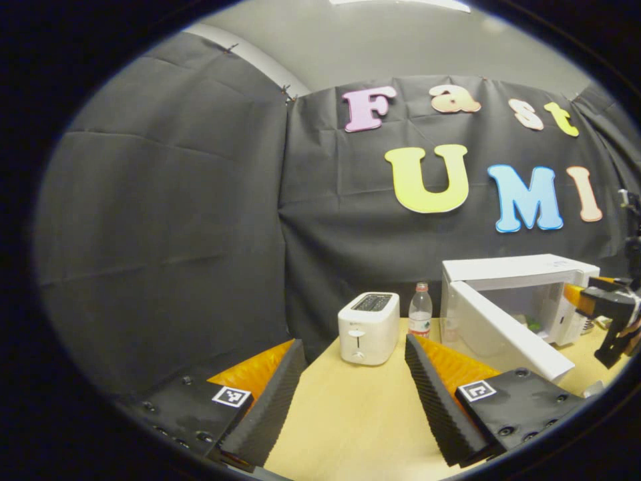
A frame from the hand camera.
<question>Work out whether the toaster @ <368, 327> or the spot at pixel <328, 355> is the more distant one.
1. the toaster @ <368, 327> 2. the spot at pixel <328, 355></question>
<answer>2.</answer>
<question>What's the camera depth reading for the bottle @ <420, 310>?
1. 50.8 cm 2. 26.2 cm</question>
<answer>1.</answer>
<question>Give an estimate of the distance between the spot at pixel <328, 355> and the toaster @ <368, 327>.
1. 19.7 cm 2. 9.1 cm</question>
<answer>1.</answer>
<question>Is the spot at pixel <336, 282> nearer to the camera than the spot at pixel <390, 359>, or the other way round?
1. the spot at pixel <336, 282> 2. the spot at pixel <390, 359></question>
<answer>2.</answer>
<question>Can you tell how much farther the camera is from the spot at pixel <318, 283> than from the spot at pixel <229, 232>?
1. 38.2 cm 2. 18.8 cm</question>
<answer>2.</answer>
